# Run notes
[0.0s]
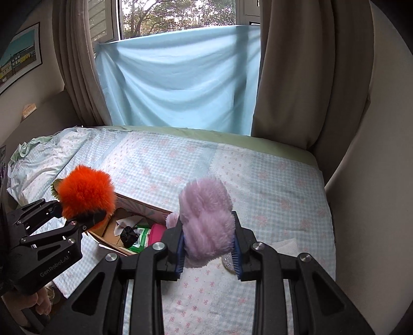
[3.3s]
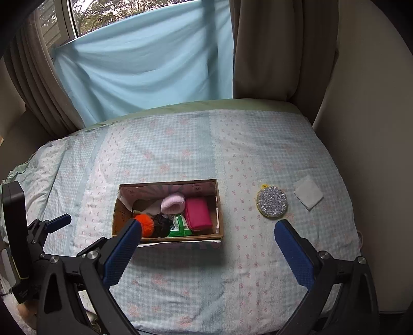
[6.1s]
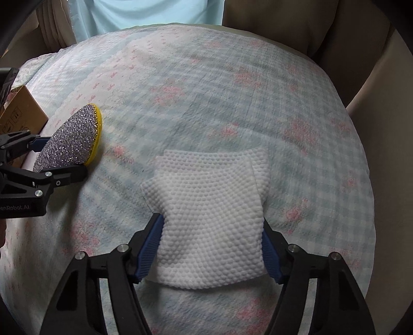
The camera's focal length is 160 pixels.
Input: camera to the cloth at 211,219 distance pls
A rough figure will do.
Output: 4 inches
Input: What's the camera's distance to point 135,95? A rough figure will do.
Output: 7 inches
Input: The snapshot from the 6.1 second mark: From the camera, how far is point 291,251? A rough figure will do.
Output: 3 inches
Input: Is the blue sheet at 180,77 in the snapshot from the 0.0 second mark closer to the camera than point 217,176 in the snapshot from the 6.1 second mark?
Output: nope
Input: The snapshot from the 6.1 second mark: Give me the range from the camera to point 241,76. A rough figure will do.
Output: 8 inches
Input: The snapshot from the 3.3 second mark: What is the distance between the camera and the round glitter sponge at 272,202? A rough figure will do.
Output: 19 inches
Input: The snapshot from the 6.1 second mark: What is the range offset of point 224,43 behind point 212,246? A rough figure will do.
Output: 6 inches
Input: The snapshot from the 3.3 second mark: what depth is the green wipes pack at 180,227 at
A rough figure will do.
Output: 17 inches
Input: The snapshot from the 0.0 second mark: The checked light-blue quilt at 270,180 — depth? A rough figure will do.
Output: 24 inches
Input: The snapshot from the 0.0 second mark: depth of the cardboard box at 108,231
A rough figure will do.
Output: 19 inches
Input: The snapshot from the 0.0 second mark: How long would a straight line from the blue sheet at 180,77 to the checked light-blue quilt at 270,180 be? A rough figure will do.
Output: 32 inches
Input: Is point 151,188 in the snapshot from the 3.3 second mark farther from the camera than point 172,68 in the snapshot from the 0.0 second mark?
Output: nope
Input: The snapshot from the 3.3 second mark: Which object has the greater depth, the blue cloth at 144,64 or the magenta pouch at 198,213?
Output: the blue cloth
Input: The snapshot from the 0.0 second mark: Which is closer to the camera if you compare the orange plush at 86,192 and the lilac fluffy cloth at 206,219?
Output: the lilac fluffy cloth
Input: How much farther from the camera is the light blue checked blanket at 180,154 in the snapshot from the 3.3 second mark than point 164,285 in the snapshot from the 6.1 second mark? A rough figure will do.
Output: 21 inches
